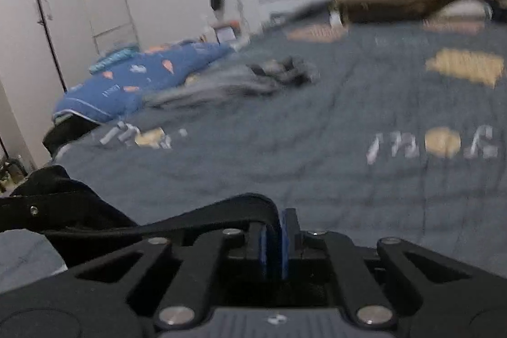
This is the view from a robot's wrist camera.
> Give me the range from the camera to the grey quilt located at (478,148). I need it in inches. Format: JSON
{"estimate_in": 16.2}
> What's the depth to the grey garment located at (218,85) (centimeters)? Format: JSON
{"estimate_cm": 76.6}
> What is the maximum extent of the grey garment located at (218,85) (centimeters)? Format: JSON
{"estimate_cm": 41.1}
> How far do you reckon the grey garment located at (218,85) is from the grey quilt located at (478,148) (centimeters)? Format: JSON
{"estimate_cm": 56.2}
